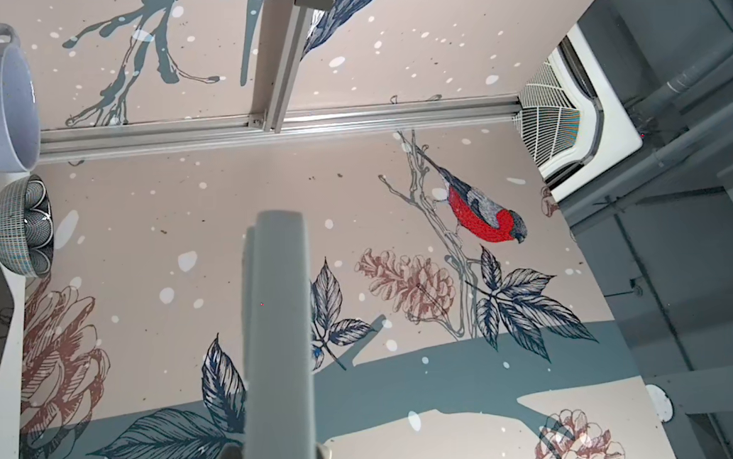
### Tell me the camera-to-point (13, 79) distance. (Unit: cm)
42.5

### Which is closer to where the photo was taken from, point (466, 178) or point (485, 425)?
point (485, 425)

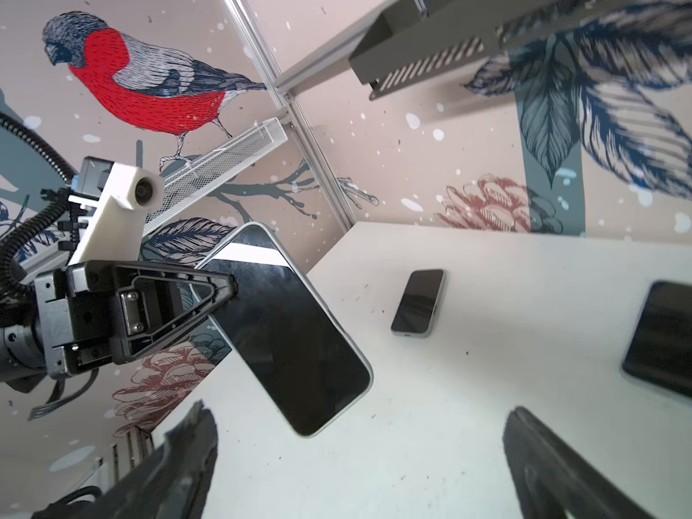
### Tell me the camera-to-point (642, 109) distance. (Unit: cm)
35.0

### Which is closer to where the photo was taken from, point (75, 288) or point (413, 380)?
point (75, 288)

